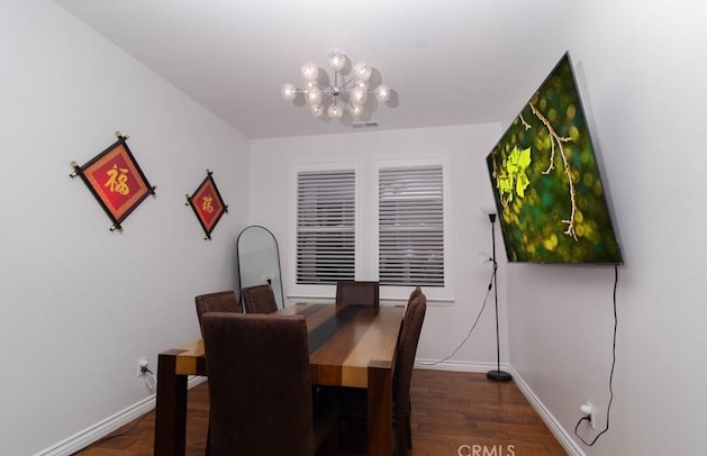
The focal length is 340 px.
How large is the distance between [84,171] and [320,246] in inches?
95.2

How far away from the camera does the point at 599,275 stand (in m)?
1.74

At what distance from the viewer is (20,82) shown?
6.24 ft

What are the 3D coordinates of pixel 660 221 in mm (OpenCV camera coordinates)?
(1176, -24, 1309)

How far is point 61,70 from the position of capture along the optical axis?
212cm

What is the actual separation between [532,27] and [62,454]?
3.91 m

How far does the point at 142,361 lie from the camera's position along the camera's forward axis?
8.71 feet

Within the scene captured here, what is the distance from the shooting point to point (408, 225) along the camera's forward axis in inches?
155

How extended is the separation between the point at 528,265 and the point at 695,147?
6.27ft

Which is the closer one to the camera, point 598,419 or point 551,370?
point 598,419

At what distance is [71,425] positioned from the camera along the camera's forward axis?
212cm

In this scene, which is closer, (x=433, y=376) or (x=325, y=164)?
(x=433, y=376)

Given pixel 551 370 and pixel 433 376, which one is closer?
pixel 551 370

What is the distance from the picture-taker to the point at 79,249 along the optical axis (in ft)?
7.25

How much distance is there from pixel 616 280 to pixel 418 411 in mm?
1750

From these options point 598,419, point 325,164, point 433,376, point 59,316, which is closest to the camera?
point 598,419

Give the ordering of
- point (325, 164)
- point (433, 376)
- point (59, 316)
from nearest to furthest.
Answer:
point (59, 316), point (433, 376), point (325, 164)

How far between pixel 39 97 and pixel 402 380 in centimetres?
261

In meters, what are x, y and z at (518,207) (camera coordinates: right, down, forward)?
(1.10, -0.14, 2.28)

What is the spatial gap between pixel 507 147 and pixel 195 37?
89.4 inches

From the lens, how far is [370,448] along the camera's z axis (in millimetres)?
1347

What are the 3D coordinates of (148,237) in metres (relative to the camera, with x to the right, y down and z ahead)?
(-1.65, 0.08, 2.77)

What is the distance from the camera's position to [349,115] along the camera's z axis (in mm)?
3600
